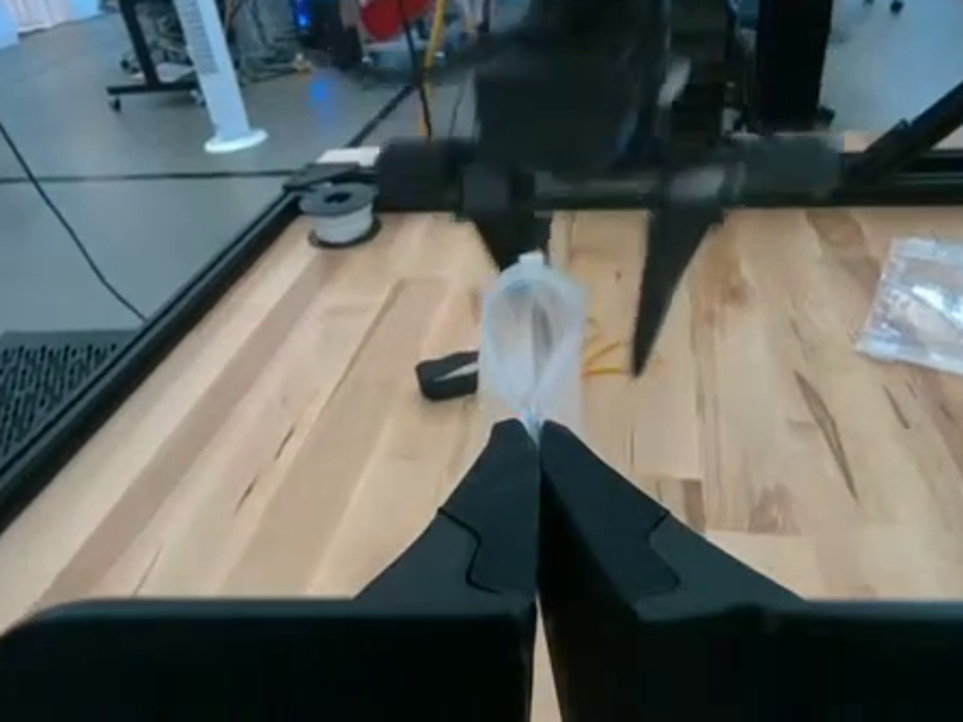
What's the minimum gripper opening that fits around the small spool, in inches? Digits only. 2.1
